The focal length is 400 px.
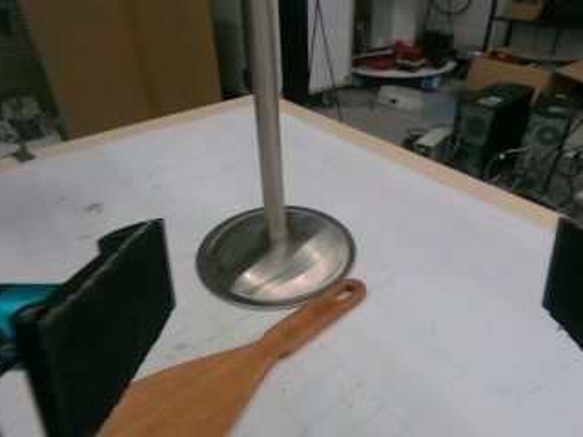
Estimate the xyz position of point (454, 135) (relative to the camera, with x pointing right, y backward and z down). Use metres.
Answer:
(0.696, -1.646, -0.353)

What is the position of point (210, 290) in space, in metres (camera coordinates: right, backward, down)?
(-0.067, -0.335, 0.060)

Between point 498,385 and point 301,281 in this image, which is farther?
point 301,281

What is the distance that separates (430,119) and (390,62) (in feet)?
2.217

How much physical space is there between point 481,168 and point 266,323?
5.119ft

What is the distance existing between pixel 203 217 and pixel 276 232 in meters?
0.108

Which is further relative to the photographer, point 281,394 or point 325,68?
point 325,68

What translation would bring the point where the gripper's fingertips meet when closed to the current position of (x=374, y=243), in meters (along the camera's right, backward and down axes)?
(0.065, -0.266, 0.017)

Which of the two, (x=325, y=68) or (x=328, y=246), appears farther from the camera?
(x=325, y=68)

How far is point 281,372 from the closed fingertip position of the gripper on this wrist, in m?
0.187

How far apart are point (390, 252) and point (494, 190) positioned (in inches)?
7.39

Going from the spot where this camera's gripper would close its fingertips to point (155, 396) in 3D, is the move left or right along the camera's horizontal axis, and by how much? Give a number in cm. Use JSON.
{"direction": "left", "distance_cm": 10.1}

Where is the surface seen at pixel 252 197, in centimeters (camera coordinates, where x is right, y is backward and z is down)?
(-4.4, -45.7, -2.4)

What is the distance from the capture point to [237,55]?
2.379 m

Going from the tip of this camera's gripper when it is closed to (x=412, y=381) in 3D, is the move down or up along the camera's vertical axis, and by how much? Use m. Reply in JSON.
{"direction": "down", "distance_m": 0.101}

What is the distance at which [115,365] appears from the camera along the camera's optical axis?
69mm

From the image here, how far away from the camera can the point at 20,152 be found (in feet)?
2.072

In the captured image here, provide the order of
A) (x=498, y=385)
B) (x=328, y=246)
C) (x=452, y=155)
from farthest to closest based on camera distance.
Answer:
(x=452, y=155) > (x=328, y=246) > (x=498, y=385)

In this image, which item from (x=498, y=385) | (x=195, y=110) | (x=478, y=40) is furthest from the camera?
(x=478, y=40)

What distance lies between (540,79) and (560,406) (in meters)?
2.392

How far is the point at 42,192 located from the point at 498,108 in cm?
151.9

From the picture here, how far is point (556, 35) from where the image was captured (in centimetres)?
253.6

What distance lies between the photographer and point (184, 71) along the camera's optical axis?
78.08 inches

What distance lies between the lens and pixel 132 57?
71.89 inches

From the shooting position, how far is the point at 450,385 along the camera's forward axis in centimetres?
25.2

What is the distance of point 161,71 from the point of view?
1924mm

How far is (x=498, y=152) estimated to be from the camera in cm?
160.4
